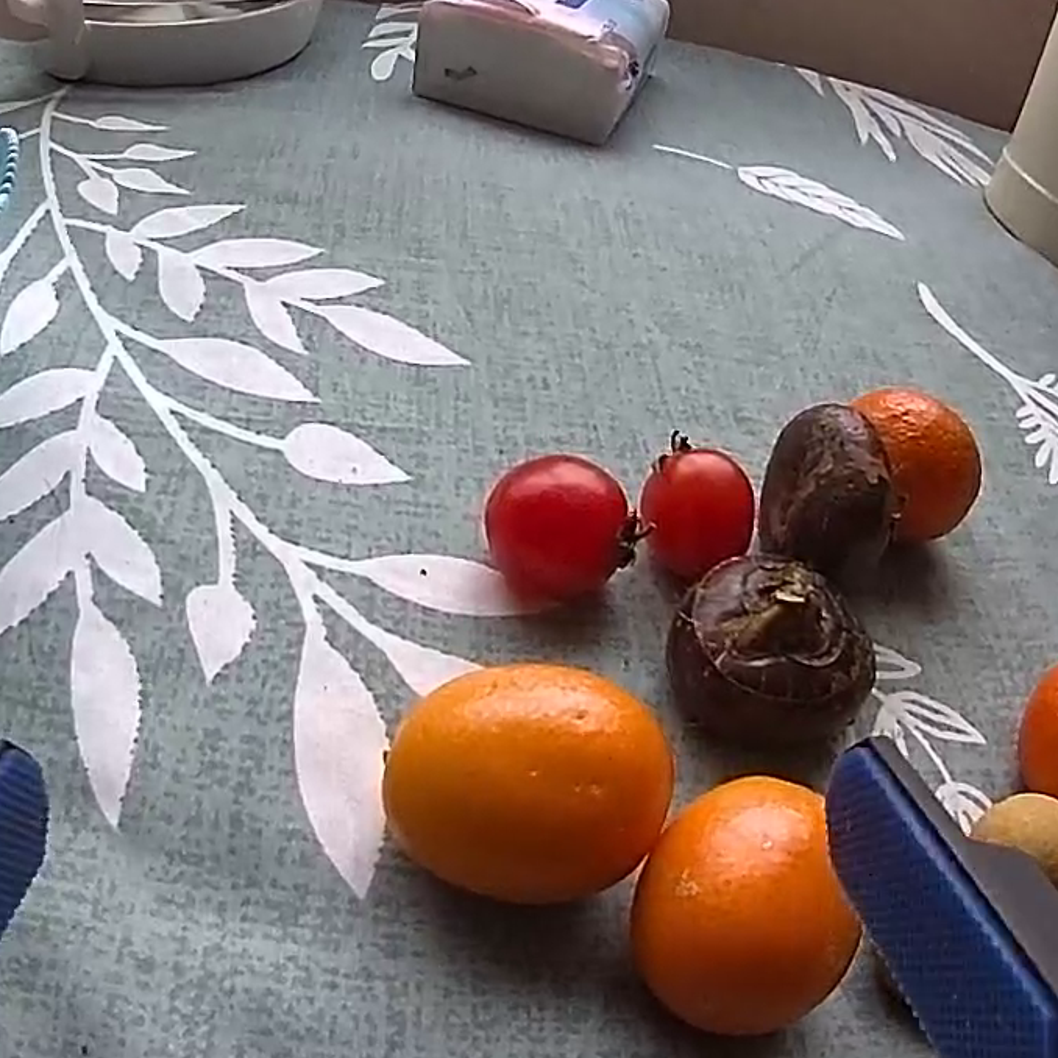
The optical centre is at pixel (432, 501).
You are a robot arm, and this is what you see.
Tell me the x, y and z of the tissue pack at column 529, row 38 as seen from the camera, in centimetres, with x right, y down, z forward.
[4.2, -18.6, 37.3]
